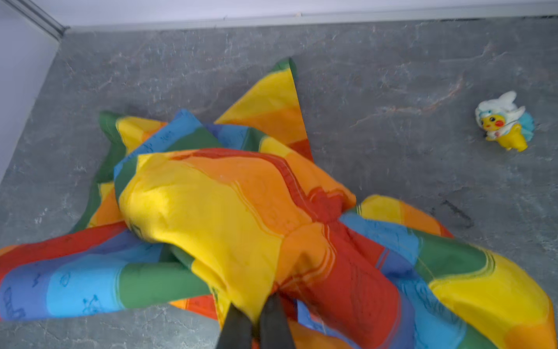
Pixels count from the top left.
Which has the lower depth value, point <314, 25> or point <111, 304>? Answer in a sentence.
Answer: Point <111, 304> is the nearer one.
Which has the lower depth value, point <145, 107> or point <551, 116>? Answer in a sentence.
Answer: Point <551, 116> is the nearer one.
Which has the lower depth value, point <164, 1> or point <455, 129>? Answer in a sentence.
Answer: Point <455, 129> is the nearer one.
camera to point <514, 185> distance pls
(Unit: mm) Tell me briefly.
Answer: About 377 mm from the camera.
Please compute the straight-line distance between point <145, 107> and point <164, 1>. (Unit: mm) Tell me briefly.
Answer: About 225 mm.
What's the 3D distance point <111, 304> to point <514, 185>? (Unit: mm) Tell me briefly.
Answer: Roughly 463 mm.
